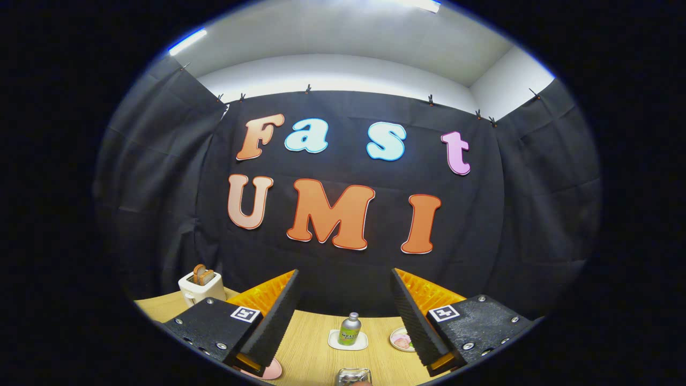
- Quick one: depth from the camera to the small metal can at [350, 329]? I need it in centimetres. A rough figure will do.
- 37 cm
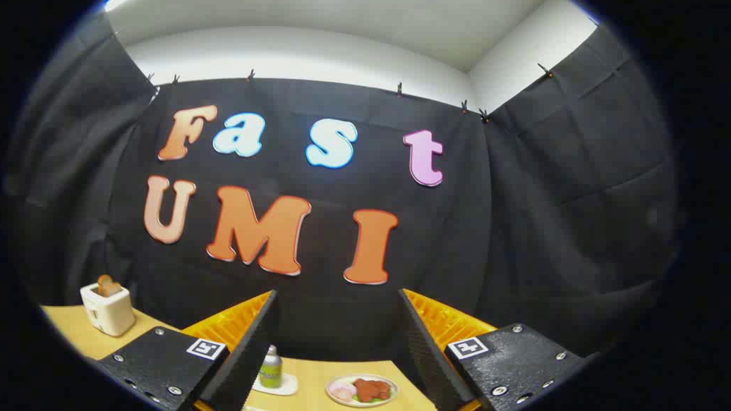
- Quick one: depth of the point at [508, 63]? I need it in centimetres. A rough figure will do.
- 126 cm
